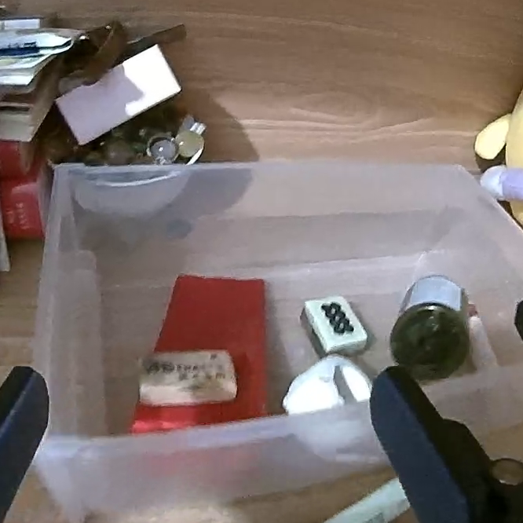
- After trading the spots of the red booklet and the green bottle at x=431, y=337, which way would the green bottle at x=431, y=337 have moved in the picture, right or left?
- left
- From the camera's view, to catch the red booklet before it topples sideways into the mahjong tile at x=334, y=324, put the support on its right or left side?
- right
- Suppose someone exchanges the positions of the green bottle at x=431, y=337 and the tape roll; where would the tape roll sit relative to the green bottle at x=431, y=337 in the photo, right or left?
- right
